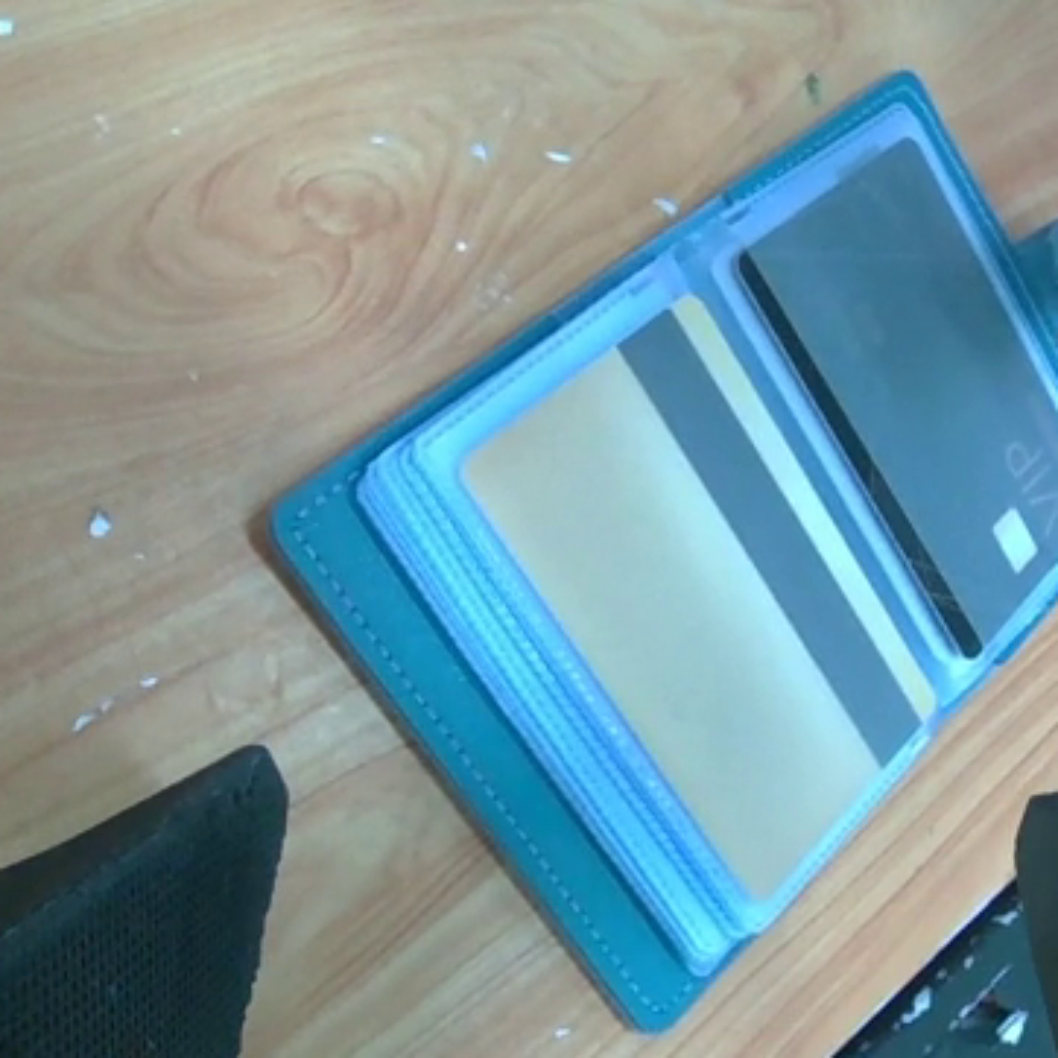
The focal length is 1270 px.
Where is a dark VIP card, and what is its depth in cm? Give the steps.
Pixel: (869, 284)
Opposite edges: (822, 196), (1042, 579)
Size in pixels = sqrt((1042 - 822)**2 + (579 - 196)**2) = 442 px
Real size ~ 8.5 cm
Depth = focal length * real size / size in pixels = 1270 * 8.5 / 442 = 24.4 cm
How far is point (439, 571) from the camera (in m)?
0.181
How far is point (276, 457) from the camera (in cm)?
18.1
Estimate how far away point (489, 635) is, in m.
0.184
